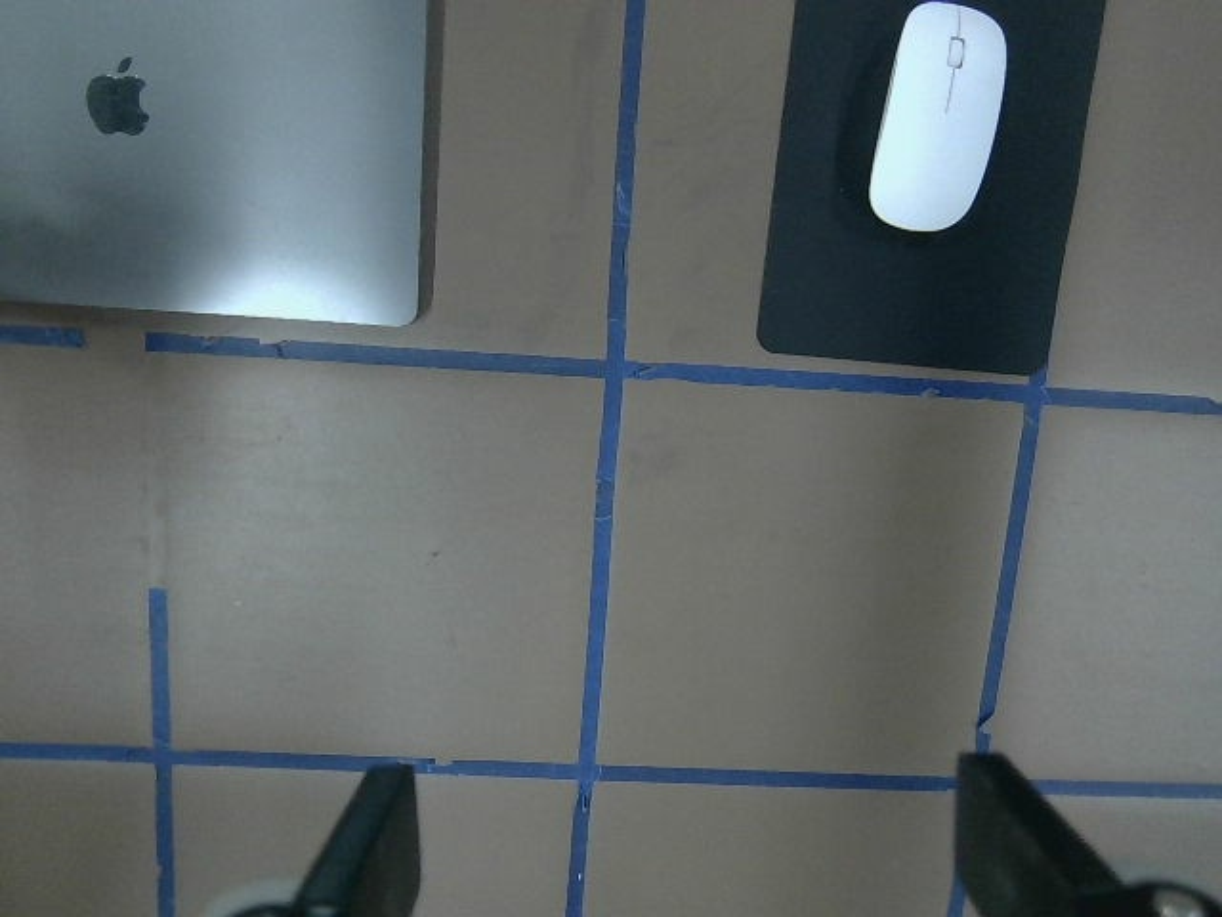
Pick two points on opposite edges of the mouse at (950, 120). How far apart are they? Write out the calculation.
True size ~ 6.0 cm
Edge pixels: (884, 106), (996, 130)
Size in the image = sqrt((996 - 884)**2 + (130 - 106)**2) = 115 px
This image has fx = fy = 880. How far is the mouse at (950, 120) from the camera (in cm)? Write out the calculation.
Depth = focal length * true size / size in the image = 880 * 6.0 / 115 = 45.9 cm
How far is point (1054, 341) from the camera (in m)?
0.495
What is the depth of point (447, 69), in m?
0.453
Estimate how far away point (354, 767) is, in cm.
52.0
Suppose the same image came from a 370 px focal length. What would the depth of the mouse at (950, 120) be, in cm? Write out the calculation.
Depth = focal length * true size / size in the image = 370 * 6.0 / 115 = 19.3 cm
